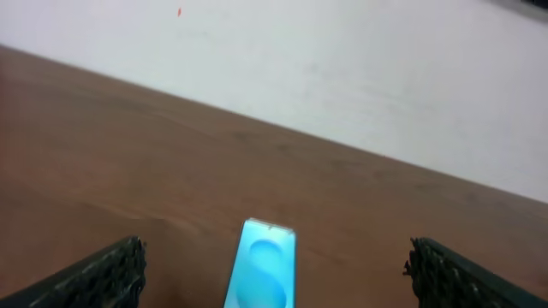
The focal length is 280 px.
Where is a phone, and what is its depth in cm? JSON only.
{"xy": [261, 285], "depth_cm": 28.4}
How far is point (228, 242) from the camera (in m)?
0.324
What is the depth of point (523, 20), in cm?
53.5
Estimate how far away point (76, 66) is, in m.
0.570
